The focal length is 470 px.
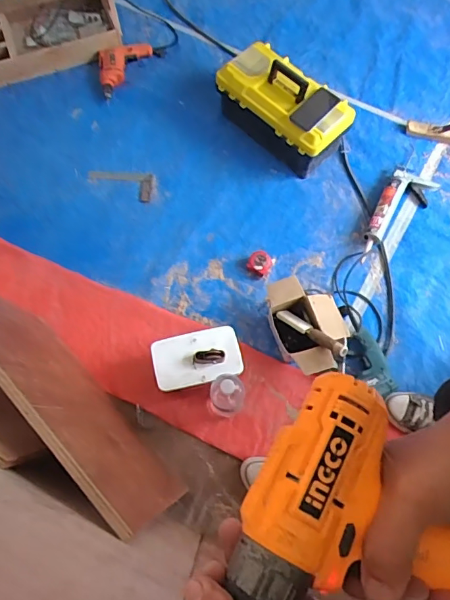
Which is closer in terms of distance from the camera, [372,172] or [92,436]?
[92,436]

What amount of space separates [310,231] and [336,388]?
45.36 inches

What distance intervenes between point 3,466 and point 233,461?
2.025ft

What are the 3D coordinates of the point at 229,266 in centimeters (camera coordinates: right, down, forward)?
(1.4, -9.7, 135.8)

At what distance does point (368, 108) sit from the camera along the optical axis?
1.517m

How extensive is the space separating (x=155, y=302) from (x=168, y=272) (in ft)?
0.312

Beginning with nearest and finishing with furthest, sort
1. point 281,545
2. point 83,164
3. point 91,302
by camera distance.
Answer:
point 281,545 < point 91,302 < point 83,164

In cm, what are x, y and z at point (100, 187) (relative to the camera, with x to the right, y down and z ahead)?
(-37.3, -34.0, 142.2)

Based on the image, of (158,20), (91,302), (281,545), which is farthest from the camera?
(158,20)

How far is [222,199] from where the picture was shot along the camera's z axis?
1.429m

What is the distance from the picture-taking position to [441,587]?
0.277 meters

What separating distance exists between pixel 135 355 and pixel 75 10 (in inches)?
44.95

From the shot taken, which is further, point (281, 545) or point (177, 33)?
point (177, 33)

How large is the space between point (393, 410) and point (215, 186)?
0.807 meters

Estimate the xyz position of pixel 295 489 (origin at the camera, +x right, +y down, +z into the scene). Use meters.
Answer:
(0.041, 0.110, 0.275)

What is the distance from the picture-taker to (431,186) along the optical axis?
144.4cm

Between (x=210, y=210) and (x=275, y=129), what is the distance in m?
0.294

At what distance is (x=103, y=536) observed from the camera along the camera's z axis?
62.1 cm

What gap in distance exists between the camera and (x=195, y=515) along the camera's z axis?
1.122 meters

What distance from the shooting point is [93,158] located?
4.694ft

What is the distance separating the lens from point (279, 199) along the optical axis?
4.739 ft

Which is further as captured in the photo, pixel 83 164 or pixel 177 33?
pixel 177 33

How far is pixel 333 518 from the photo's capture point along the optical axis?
0.901 feet
